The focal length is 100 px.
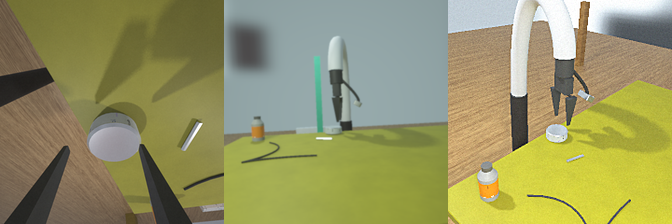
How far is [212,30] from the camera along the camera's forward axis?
0.356ft

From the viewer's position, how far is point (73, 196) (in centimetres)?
184.2

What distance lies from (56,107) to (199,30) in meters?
0.982

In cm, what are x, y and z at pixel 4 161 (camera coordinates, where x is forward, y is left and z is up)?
(127.7, 140.2, -65.0)

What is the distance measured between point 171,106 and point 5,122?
140.7 centimetres

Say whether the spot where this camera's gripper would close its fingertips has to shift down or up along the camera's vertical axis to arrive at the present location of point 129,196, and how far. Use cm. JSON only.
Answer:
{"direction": "down", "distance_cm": 24.1}

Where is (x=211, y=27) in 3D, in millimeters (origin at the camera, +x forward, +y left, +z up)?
(107, -108, 93)

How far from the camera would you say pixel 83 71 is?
5.05 inches

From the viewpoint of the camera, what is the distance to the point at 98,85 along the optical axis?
0.453 ft

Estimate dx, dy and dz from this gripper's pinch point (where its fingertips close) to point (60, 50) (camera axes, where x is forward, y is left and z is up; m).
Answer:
(0.004, 0.052, 0.114)

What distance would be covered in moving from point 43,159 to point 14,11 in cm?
157.6

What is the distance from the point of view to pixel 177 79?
0.443 feet

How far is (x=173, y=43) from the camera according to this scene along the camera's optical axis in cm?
11.4

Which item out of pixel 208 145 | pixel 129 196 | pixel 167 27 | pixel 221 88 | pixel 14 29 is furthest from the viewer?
pixel 14 29

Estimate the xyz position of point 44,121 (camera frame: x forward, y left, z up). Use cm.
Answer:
(96.3, 66.8, -9.6)

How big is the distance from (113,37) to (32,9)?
0.085 meters

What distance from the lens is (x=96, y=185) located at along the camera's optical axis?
161.9 cm

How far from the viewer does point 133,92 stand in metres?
0.144

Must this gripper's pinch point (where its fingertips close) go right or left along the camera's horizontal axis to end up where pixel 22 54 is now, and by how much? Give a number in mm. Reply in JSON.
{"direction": "left", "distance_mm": 611}

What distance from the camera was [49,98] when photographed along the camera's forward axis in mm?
841

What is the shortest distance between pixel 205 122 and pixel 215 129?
30 millimetres

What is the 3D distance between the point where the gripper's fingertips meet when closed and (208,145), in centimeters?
23.1

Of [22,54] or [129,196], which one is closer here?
[129,196]

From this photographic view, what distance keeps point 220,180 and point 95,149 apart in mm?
381

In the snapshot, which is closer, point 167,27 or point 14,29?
point 167,27

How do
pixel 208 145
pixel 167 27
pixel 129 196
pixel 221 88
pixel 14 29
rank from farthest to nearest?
1. pixel 14 29
2. pixel 129 196
3. pixel 208 145
4. pixel 221 88
5. pixel 167 27
